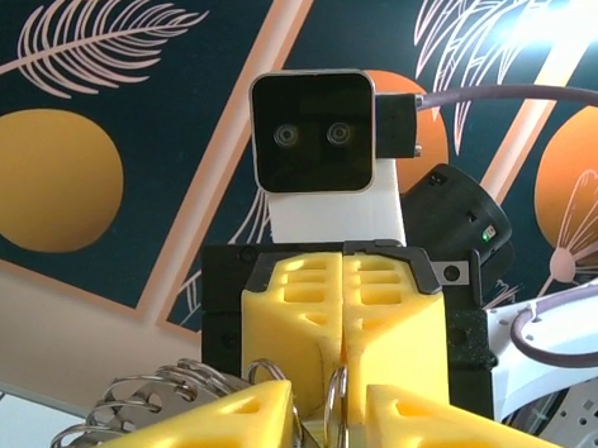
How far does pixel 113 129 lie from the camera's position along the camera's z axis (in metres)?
0.61

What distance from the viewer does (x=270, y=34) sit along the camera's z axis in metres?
0.60

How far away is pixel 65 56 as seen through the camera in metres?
0.59

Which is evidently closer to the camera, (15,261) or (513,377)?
(513,377)

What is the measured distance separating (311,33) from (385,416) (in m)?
0.59

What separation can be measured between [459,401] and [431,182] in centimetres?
12.6

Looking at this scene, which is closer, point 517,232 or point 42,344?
point 42,344

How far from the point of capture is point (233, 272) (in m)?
0.18

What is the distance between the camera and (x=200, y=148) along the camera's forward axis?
0.63 metres

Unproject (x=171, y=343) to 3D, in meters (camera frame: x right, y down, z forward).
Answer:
(-0.170, 0.161, 0.679)

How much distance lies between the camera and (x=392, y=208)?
180 millimetres

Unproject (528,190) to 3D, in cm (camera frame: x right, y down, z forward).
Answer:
(32.3, -4.7, 68.7)

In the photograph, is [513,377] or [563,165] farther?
[563,165]

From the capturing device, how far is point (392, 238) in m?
0.18

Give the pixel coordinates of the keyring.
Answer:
[336, 425]

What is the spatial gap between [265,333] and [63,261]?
60.0 centimetres

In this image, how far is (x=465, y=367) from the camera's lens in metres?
0.17

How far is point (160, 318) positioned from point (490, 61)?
1.804ft
